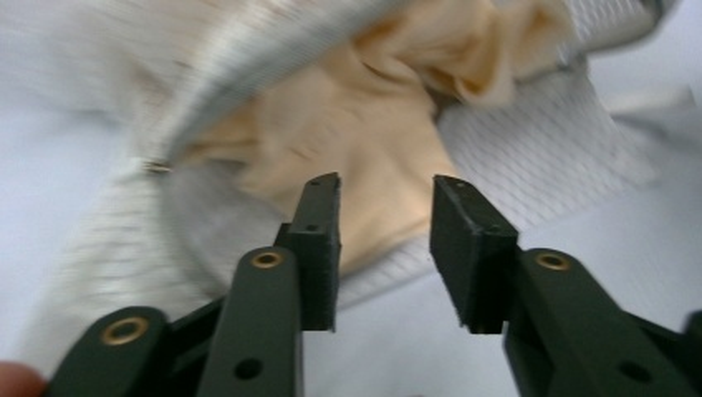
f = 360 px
The direct distance between the protruding beige cloth @ column 365, row 141 and the surface at column 605, row 272 works out to 0.11 m.
Along the camera's viewing axis, the protruding beige cloth @ column 365, row 141 is 0.17 m out.
Between the surface at column 638, row 58 and the surface at column 17, row 151, the lens is nearest to the surface at column 17, row 151.
The straight-line distance between the surface at column 24, row 225 and the surface at column 343, row 316 is 0.12 m.
The distance from the surface at column 638, row 58 to the surface at column 5, row 186 is 0.33 m.
From the camera's viewpoint, the closer of the surface at column 616, row 192 and the surface at column 343, row 316 is the surface at column 343, row 316.
The surface at column 5, row 186 sits 0.14 m from the camera.
